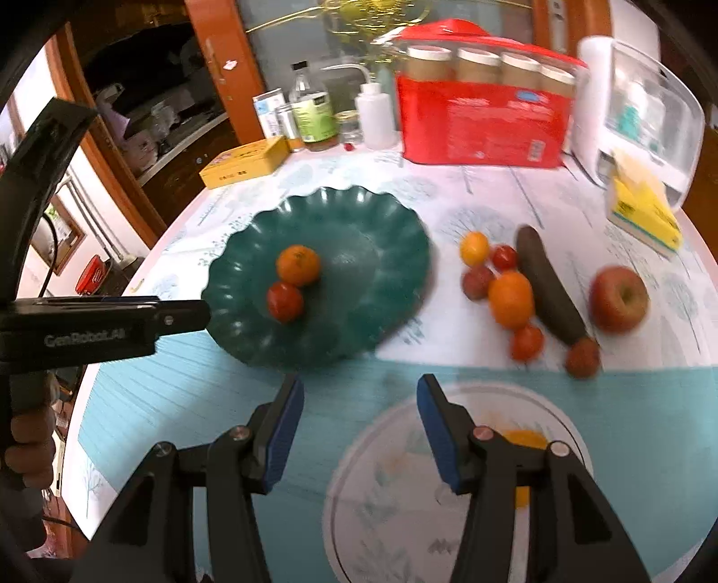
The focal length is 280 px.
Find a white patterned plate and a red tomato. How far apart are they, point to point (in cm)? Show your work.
White patterned plate: at (386, 493), depth ≈ 15.8 cm
Red tomato: at (284, 301), depth ≈ 23.3 cm
Difference across the image ≈ 15.8 cm
Depth difference = 23.3 - 15.8 = 7.5 cm
Distance = sqrt(difference across the image^2 + depth difference^2) = sqrt(15.8^2 + 7.5^2) = 17.5 cm
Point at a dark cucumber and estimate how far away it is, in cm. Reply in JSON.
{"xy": [549, 287], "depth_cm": 19.3}
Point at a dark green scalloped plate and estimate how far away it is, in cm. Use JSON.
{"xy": [386, 269], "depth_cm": 26.4}
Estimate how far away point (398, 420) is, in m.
0.19
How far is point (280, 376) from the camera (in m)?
0.23
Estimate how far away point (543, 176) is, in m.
0.34
